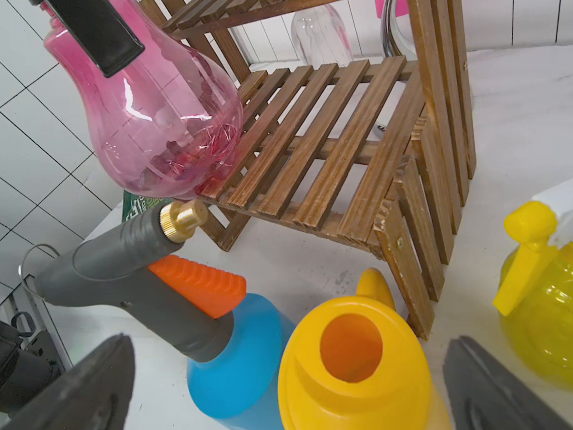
### For a robot that picked up the shelf rack at x=340, y=140, which way would it carry it to reach the pink sprayer at x=162, y=130, left or right in the frame?
Left

### Does moving the gripper forward 10 inches result in the fingertips passing the pink sprayer at x=162, y=130? Write 1 for yes and 0 for no.
1

